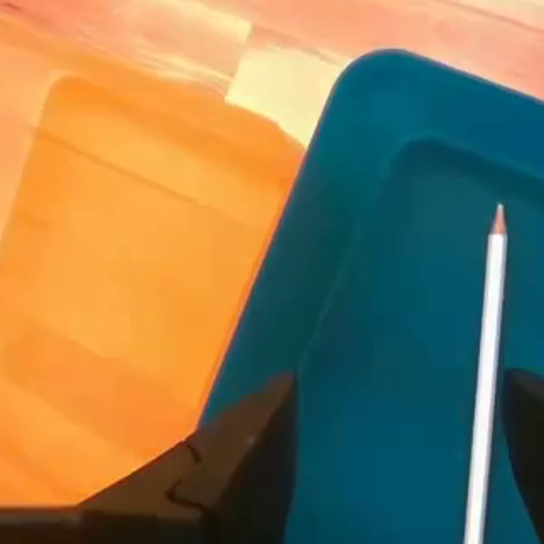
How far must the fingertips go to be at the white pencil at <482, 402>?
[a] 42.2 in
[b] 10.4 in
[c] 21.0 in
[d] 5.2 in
[d]
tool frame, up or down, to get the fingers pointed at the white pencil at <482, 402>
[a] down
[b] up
[a]
